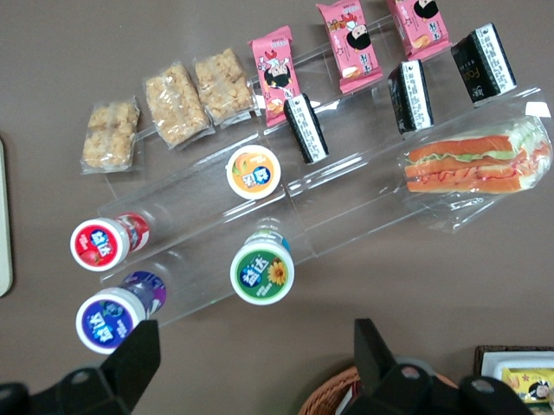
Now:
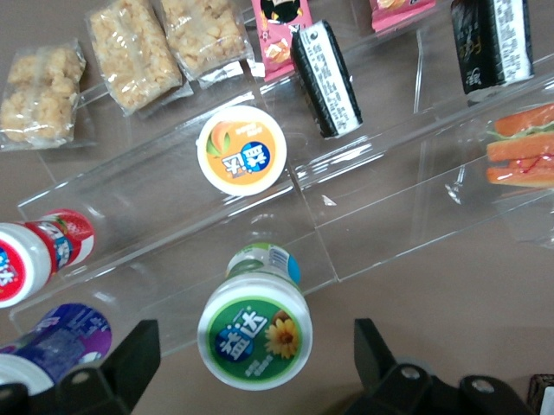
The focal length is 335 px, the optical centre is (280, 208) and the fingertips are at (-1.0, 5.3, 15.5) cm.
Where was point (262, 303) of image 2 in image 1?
[266, 253]
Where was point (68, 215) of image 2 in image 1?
[133, 216]
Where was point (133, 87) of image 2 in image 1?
[176, 130]
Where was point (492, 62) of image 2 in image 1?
[408, 117]
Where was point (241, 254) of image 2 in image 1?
[252, 235]
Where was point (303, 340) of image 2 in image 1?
[288, 274]
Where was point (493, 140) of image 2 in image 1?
[408, 164]
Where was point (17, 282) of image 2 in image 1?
[112, 254]
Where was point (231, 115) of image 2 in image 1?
[247, 150]
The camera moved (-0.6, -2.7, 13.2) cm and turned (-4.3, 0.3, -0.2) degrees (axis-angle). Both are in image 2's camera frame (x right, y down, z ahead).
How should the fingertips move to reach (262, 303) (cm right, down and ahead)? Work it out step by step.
Same point in image 1: (266, 253)
Lens distortion: small
With the camera's turn undone = (266, 253) rotated by (4.3, -0.3, 0.2) degrees = (264, 228)
Shift in y = 228 - 303 = -75 px
Pixels from centre = 228 - 208 = 20 px
Depth = (focal length × move down - pixels from centre × move ahead) / shift = (335 × (-2.7) - 20 × 13.2) / (-75) = (-904.5 - 264) / (-75) = -1168.5 / (-75) = 15.6 cm
Right of the camera = (x - centre x) × depth / focal length = (262 - 280) × 15.6 / 335 = -0.8 cm
Down from the camera = (y - centre y) × depth / focal length = (303 - 208) × 15.6 / 335 = 4.4 cm
From the fingertips = (right, down, depth) - fingertips = (-0.8, 4.4, 15.6) - (-1.0, 5.3, 15.5) = (0.2, -0.9, 0.1) cm
Between the fingers? yes
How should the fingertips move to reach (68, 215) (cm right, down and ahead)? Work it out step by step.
Same point in image 1: (133, 216)
Lens distortion: small
With the camera's turn undone = (133, 216) rotated by (4.3, -0.3, 0.2) degrees = (131, 190)
Shift in x = 131 - 68 = 63 px
Pixels from centre = 131 - 280 = -149 px
Depth = (focal length × move right - pixels from centre × move ahead) / shift = (335 × (-0.6) - (-149) × 13.2) / 63 = (-201 - (-1966.8)) / 63 = 1765.8 / 63 = 28.0 cm
Right of the camera ≈ -17.9 cm
Down from the camera ≈ 0.7 cm
From the fingertips = (right, down, depth) - fingertips = (-17.9, 0.7, 28.0) - (-1.0, 5.3, 15.5) = (-16.9, -4.6, 12.5) cm
Between the fingers? no
